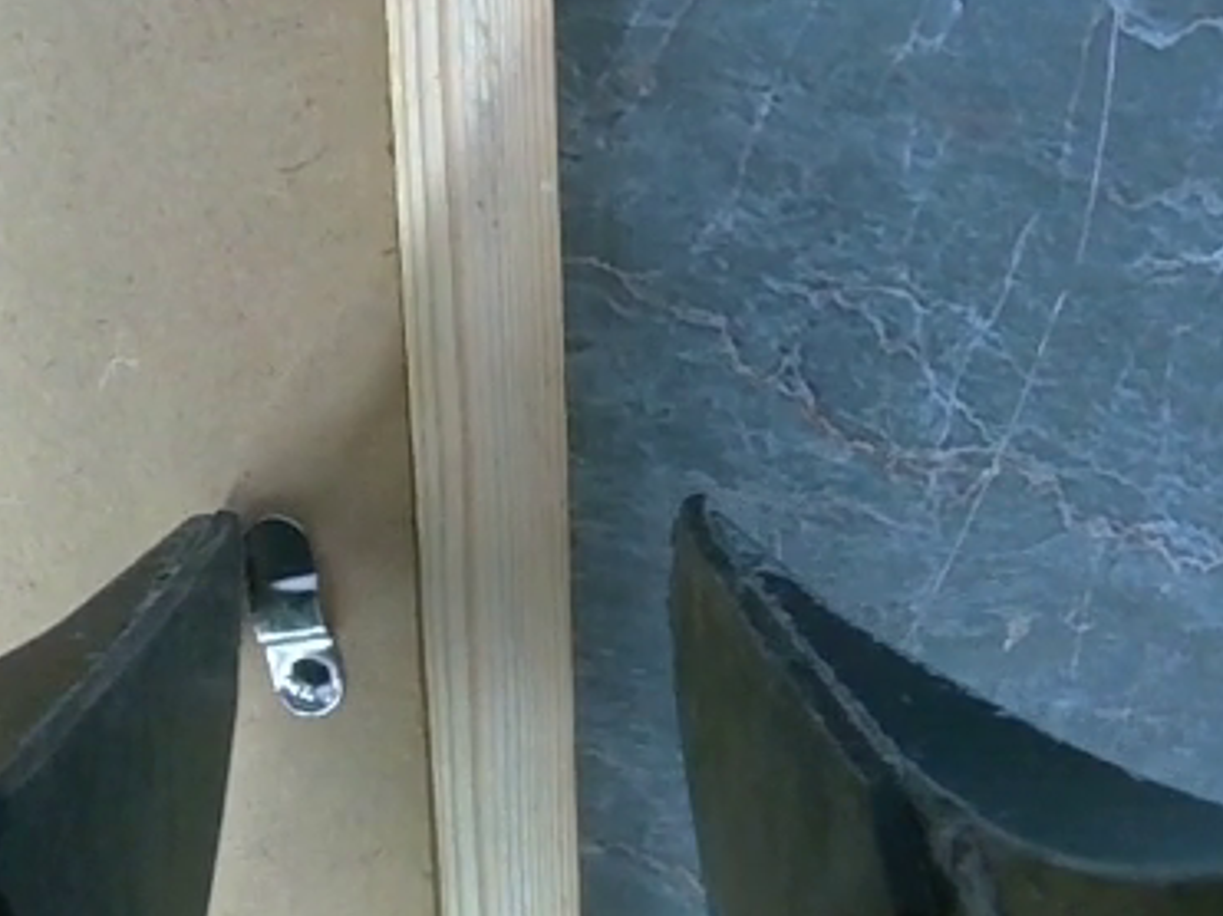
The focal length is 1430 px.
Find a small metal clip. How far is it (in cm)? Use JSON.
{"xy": [278, 548], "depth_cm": 15.2}
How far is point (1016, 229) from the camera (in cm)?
15.3
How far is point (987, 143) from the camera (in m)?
0.151
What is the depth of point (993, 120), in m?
0.150
